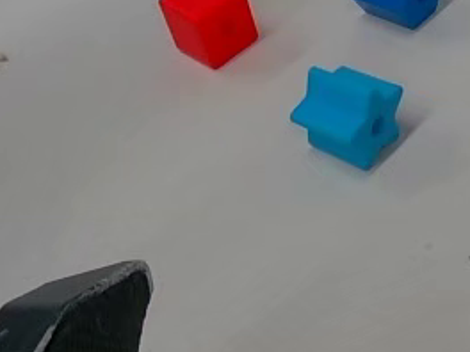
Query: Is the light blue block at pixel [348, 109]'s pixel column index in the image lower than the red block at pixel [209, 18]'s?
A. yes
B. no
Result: B
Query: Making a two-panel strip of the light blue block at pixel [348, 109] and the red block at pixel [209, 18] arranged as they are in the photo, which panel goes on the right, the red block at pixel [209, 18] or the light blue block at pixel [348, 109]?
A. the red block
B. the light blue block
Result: B
